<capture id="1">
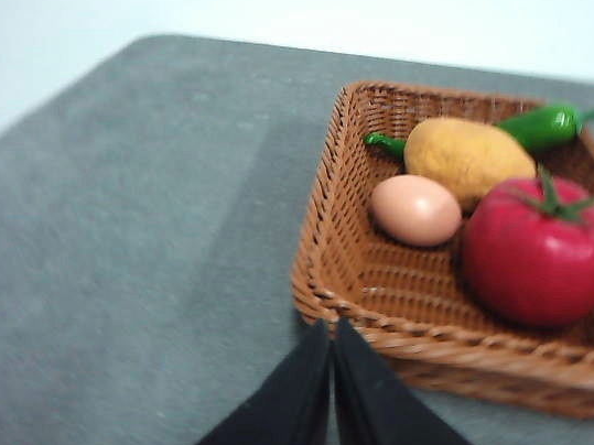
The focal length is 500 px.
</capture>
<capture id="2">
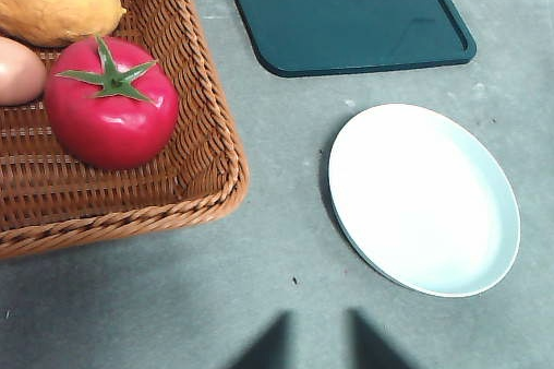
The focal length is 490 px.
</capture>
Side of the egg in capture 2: left.
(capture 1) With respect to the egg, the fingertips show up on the left side of the frame.
